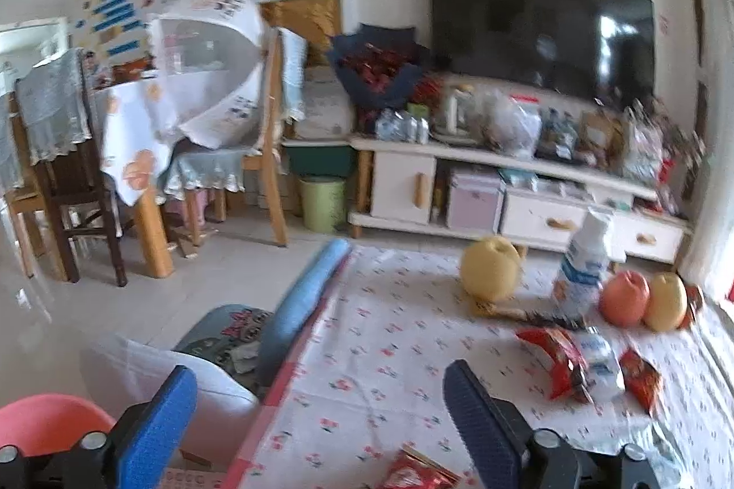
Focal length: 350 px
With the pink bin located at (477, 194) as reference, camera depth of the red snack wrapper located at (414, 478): closer.
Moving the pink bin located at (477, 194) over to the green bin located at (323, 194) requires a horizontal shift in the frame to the left.
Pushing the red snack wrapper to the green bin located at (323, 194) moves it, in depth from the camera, farther
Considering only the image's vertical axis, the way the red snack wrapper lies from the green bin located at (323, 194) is down.
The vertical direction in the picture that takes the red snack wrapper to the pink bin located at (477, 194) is up.
